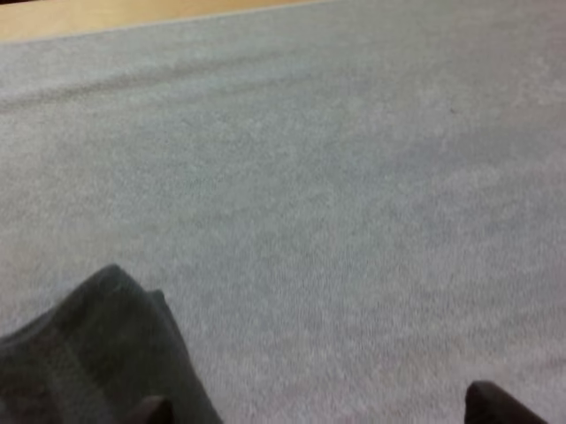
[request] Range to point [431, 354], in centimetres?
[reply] 32.6 cm
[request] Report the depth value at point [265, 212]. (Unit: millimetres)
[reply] 355 mm
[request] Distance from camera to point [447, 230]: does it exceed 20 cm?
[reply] yes
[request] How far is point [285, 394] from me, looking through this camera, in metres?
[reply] 0.309 m
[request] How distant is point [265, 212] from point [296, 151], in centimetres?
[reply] 5.0 cm
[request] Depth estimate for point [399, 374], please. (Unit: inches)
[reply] 12.6 in
